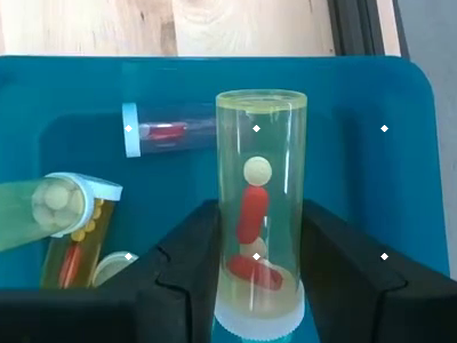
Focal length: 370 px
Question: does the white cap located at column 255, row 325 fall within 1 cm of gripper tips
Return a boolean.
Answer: false

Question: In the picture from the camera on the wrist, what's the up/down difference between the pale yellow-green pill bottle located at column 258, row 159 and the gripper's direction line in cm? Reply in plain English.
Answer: Moving 2.2 cm up aligns it.

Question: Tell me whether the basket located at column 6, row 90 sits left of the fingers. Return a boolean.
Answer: true

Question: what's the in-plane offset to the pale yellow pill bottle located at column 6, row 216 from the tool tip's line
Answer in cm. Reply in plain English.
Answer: Adjust 7.8 cm left and 0.4 cm down.

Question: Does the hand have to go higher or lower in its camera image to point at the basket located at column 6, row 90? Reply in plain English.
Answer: It has to go up to point at the basket located at column 6, row 90.

